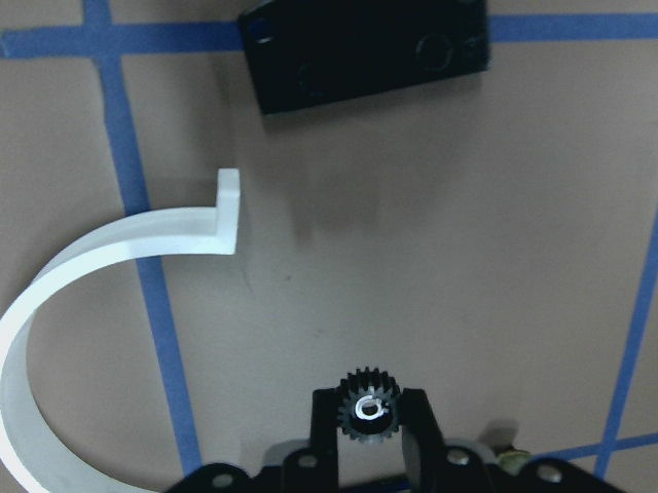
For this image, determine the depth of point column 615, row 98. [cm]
20.5 cm.
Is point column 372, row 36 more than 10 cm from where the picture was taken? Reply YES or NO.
YES
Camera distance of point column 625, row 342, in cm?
The camera is 26.4 cm from point column 625, row 342.
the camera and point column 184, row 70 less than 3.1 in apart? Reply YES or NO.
NO
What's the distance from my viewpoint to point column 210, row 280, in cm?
Approximately 20.4 cm.
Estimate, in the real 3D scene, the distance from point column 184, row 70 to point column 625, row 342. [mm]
I'd say 262 mm.
